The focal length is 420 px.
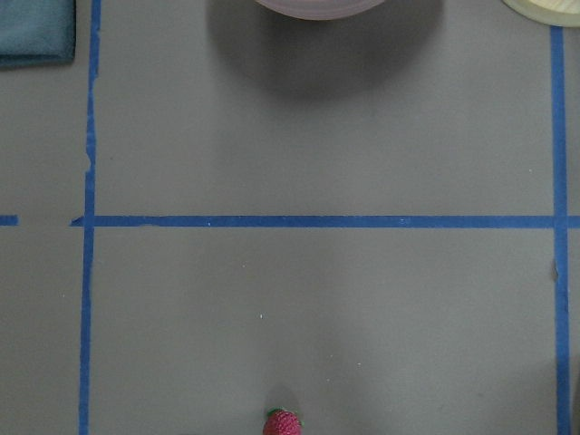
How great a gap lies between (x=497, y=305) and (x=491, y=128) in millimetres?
143

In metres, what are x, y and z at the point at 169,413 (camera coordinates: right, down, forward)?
(-0.105, 0.171, 0.362)

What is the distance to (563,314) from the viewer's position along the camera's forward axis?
32.8 cm

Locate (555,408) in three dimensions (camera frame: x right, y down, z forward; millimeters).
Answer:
(207, 151, 326)

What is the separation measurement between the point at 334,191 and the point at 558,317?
0.202 m

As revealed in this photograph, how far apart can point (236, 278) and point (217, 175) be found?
9.1 centimetres

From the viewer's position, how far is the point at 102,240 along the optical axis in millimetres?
376

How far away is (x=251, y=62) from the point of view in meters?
0.367

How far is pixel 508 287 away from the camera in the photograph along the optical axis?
1.096ft

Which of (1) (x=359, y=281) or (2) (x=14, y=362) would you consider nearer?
(1) (x=359, y=281)

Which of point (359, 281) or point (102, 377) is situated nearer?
point (359, 281)

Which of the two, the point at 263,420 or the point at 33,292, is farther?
the point at 33,292

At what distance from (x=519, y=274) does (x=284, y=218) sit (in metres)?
0.195

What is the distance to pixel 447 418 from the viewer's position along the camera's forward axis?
33.6 cm

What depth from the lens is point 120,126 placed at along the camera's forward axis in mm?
379

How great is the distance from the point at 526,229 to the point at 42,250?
41.9 cm

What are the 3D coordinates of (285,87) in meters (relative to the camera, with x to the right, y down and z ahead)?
(-0.005, -0.111, 0.362)

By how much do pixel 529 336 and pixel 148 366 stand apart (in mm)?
318

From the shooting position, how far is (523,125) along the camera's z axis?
0.338 m

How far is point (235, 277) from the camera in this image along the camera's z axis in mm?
361

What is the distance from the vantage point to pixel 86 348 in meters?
0.374
